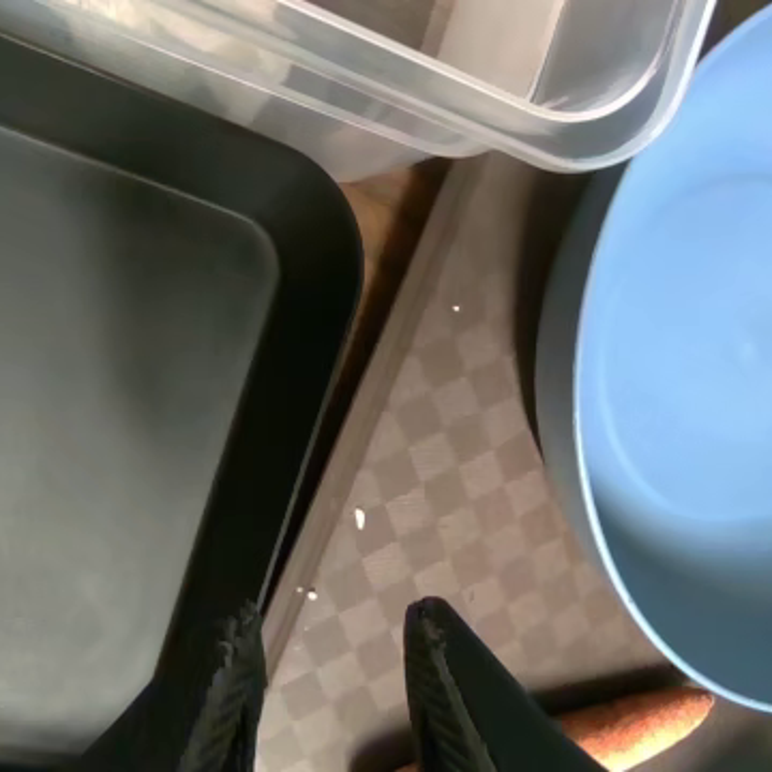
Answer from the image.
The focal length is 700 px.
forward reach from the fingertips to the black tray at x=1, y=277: 3.6in
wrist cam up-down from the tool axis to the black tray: 0.9in up
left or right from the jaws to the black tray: left
